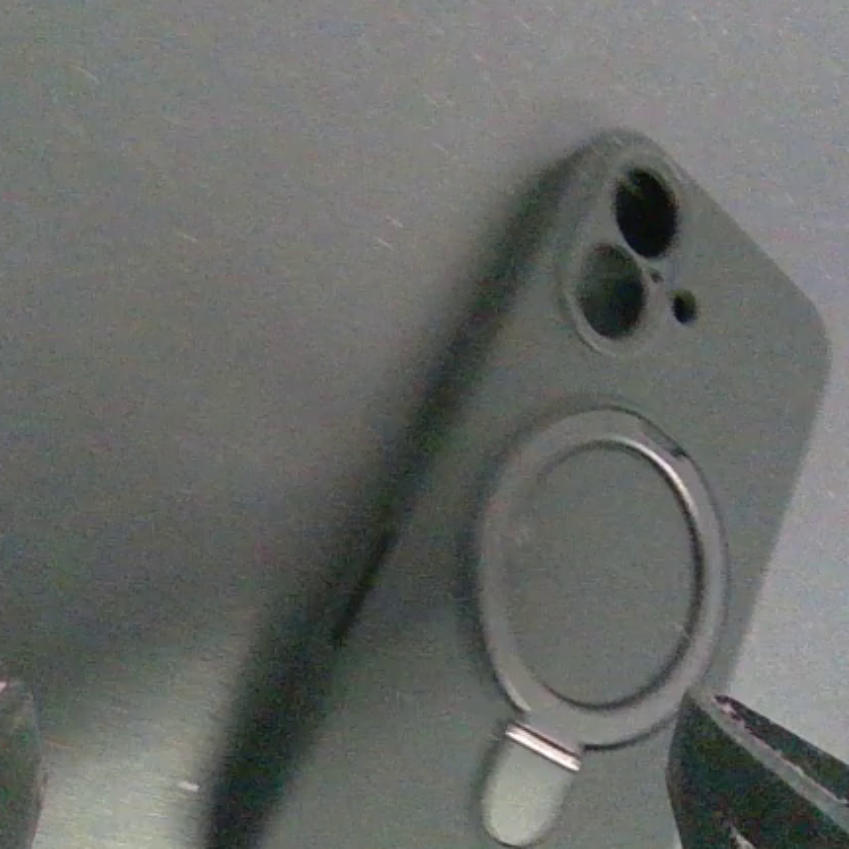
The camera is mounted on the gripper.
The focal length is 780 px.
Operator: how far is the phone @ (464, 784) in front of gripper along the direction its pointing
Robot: About 0.4 in
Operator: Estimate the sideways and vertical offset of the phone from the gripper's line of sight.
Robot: Right by 0.6 in; down by 0.7 in
